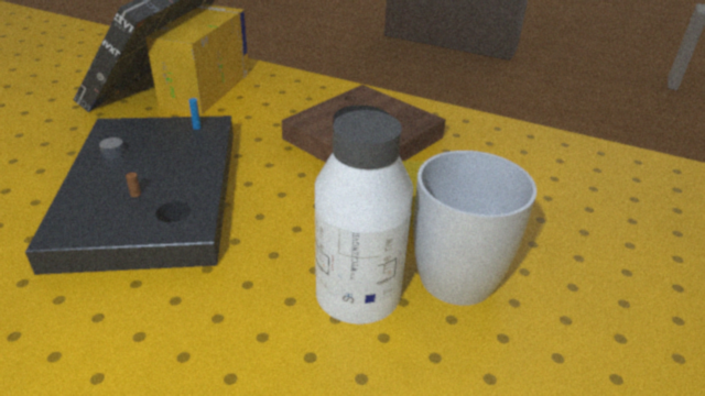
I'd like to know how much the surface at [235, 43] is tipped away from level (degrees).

About 90 degrees.

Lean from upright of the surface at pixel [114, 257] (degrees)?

About 0 degrees.

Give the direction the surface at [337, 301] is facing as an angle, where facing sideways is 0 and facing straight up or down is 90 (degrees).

About 1 degree.

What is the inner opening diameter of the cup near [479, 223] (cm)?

About 5 cm.

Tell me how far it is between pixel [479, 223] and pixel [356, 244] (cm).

About 6 cm.

